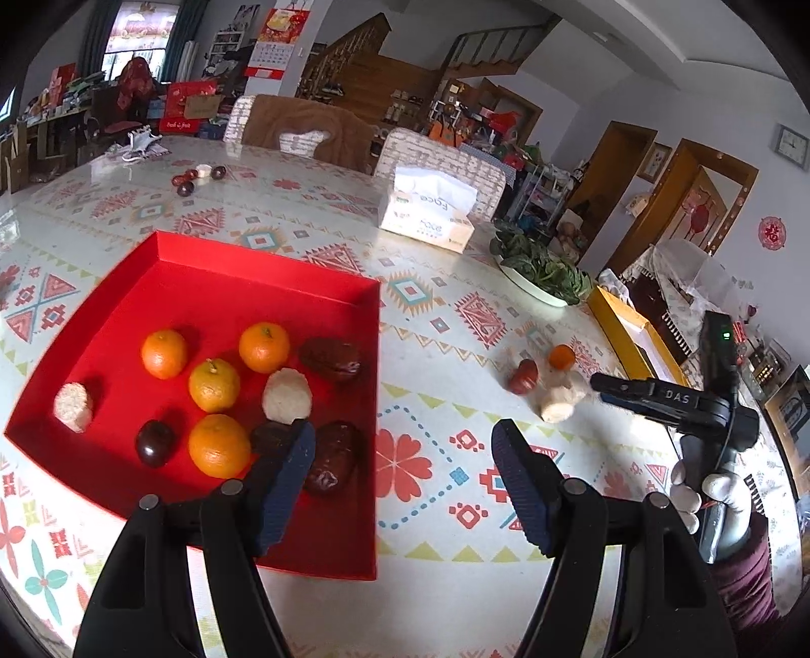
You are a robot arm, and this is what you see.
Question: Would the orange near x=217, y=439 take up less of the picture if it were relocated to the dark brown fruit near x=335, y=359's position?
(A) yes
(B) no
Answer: (A) yes

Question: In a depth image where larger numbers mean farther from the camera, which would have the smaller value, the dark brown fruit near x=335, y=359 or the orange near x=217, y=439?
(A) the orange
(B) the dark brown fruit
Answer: (A) the orange

